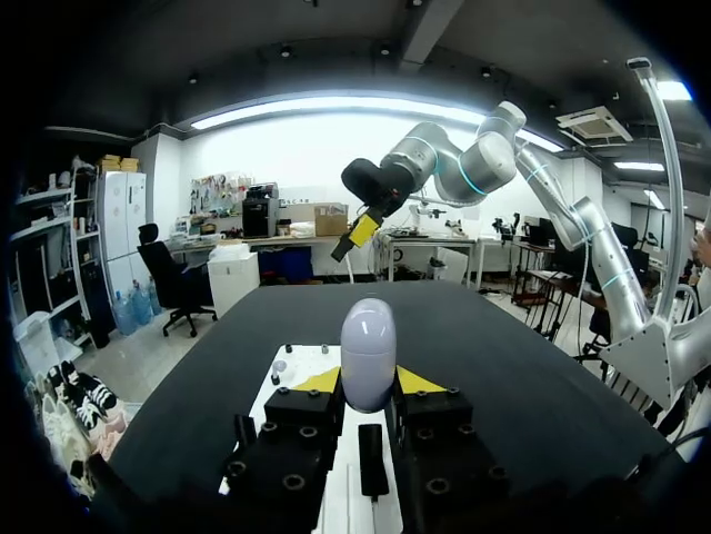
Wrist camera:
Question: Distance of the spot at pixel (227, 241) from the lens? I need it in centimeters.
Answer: The camera is 219.3 cm from the spot at pixel (227, 241).

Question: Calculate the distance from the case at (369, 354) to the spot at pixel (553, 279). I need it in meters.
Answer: They're about 1.118 m apart.

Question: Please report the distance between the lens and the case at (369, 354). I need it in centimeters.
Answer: It's about 9.6 cm away.

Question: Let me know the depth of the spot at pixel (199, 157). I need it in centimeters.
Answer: It's roughly 254.3 cm from the lens.

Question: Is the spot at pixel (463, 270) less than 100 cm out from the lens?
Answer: No.

